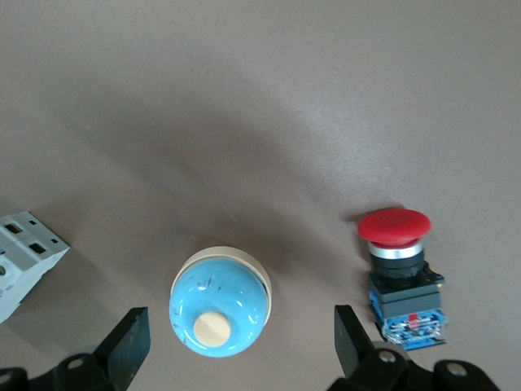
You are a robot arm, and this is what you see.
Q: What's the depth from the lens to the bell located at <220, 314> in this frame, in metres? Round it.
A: It's about 0.17 m away.
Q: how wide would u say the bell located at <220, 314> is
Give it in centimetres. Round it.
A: It measures about 6 cm.
